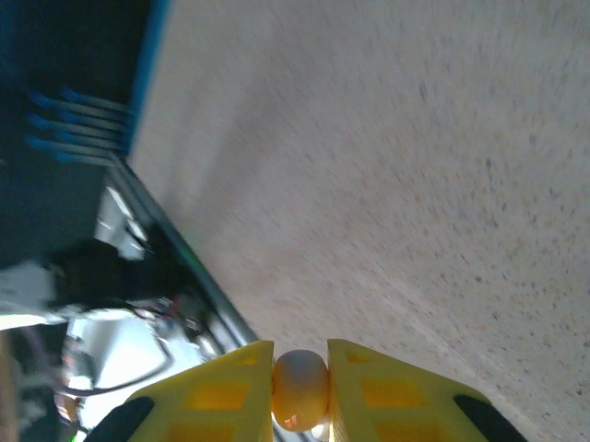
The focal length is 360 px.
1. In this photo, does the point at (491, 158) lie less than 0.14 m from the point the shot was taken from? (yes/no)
no
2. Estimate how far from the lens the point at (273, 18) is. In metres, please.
approximately 0.372 m
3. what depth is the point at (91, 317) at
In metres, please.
approximately 0.417 m
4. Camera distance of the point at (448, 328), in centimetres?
approximately 24.4 cm
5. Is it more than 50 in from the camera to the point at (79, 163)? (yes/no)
no
